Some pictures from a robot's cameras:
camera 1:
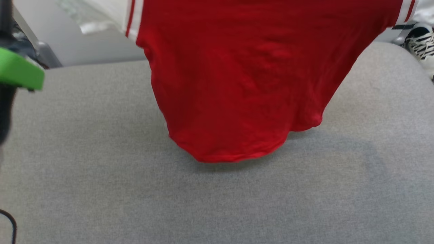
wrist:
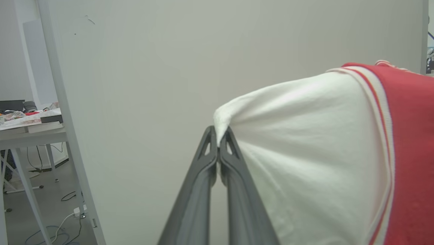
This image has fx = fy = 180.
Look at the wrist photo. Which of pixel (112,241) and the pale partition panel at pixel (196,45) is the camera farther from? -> Between pixel (112,241) and the pale partition panel at pixel (196,45), the more distant from the lens is pixel (112,241).
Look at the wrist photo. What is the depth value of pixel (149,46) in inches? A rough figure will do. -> The estimated depth of pixel (149,46) from the camera is 19 inches.
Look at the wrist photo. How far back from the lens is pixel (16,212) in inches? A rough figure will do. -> From where the picture was taken, pixel (16,212) is about 58 inches away.
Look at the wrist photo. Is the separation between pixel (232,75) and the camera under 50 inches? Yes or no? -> Yes
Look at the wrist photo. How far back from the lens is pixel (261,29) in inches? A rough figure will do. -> The range from the camera to pixel (261,29) is 20 inches.
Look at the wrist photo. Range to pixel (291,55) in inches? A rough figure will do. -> Pixel (291,55) lies at roughly 21 inches from the camera.
